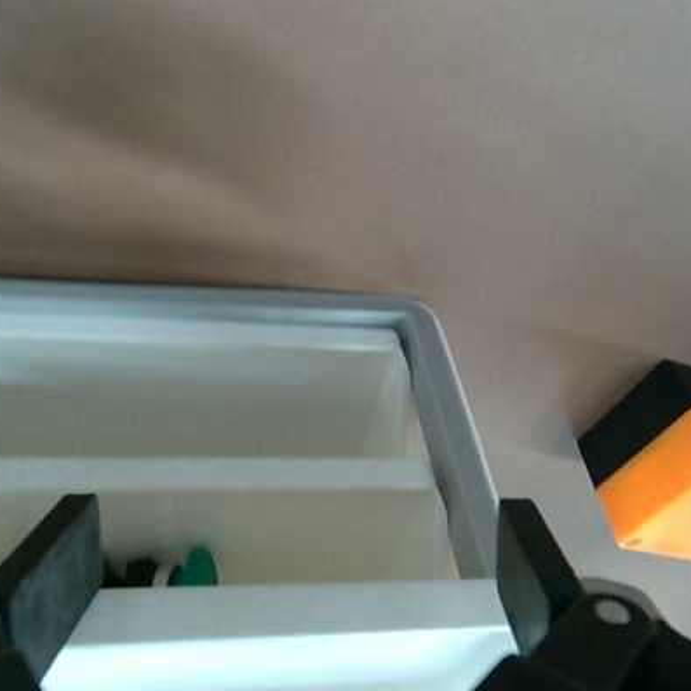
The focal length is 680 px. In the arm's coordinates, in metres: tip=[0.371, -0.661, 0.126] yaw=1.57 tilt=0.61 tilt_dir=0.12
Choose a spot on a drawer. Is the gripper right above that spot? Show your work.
Drawer: pixel (301, 623)
Where the gripper would land: (283, 220)
Offset right in the image: about -0.002 m
Offset up in the image: about -0.027 m
Image right, in the arm's axes = (cos(yaw), sin(yaw)) = (cos(1.57), sin(1.57)) = (0.001, 1.000)
Image up, in the arm's axes = (-sin(yaw), cos(yaw)) = (-1.000, 0.001)
Move = offset right * image right + offset up * image up = -0.002 * (0.001, 1.000) + (-0.027) * (-1.000, 0.001) = (0.027, -0.002) m
New position = tip + move = (0.371, -0.661) + (0.027, -0.002) = (0.398, -0.663) m
Distance to move = sqrt(0.027^2 + (-0.002)^2) = 0.027 m
Lined up (within 0.02 m)? 0.027 >= 0.02, so no
